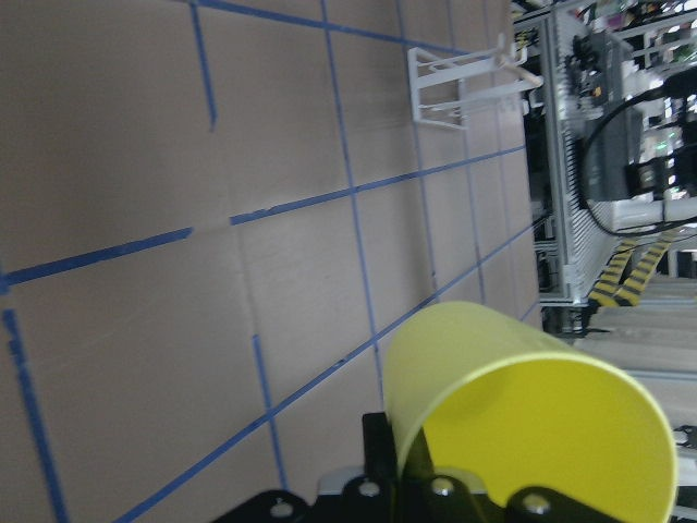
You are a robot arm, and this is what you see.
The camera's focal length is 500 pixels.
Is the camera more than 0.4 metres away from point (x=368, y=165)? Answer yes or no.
Yes
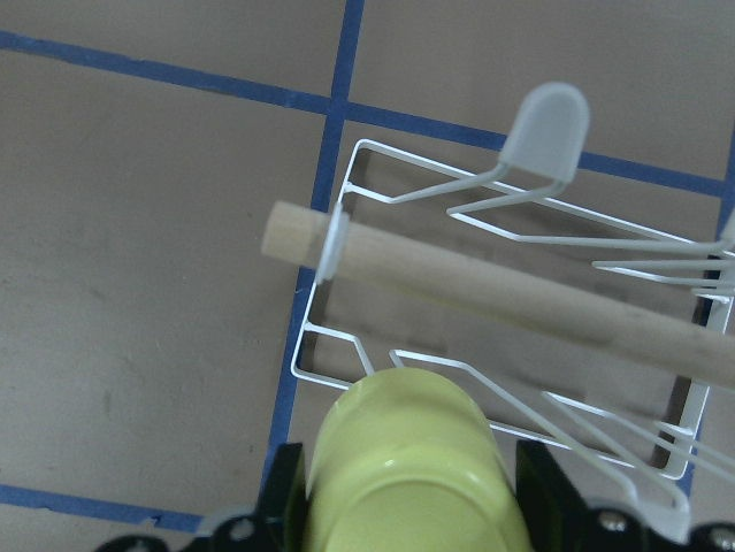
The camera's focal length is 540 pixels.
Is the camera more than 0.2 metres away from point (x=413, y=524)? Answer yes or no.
No
